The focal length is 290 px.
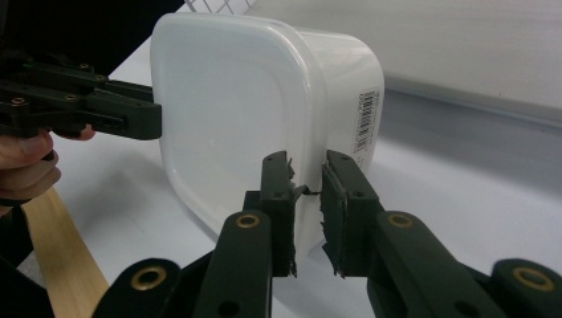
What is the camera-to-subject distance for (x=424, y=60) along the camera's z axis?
20.0 cm

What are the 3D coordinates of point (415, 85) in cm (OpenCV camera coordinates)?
(9.2, -5.0, 19.5)

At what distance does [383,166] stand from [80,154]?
340mm

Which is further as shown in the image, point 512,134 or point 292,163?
point 512,134

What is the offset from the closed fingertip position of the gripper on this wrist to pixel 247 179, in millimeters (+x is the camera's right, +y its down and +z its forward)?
(-27, 5, 42)

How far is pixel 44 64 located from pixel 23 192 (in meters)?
0.091

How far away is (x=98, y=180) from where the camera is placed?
0.296 m

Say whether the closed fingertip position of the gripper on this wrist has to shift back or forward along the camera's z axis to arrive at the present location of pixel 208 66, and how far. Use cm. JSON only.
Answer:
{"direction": "forward", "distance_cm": 3.7}

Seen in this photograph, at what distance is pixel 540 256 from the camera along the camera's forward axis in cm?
13.4

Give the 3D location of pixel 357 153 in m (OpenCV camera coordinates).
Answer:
(0.037, -0.003, 0.138)

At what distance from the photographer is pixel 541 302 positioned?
0.048 meters

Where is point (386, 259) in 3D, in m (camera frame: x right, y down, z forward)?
(0.023, 0.022, 0.062)

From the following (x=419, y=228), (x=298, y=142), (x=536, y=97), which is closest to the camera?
(x=419, y=228)

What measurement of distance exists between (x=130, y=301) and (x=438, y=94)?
0.664 ft

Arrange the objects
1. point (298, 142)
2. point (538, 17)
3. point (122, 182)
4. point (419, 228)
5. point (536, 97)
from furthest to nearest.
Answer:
point (122, 182)
point (538, 17)
point (536, 97)
point (298, 142)
point (419, 228)

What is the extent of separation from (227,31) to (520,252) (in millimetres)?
171

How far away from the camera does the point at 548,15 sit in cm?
18.2

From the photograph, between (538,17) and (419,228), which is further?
(538,17)

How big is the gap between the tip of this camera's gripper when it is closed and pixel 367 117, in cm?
4.4

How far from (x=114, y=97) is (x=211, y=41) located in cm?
7.4

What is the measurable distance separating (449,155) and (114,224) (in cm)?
26.9

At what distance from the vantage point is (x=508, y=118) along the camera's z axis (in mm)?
172

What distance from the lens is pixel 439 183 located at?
168mm

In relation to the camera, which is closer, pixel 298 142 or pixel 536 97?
pixel 298 142

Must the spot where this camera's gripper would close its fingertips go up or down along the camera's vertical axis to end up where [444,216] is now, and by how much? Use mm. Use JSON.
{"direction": "down", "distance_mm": 25}

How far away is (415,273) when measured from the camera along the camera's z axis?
5.1 cm

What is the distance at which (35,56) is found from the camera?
0.190 meters
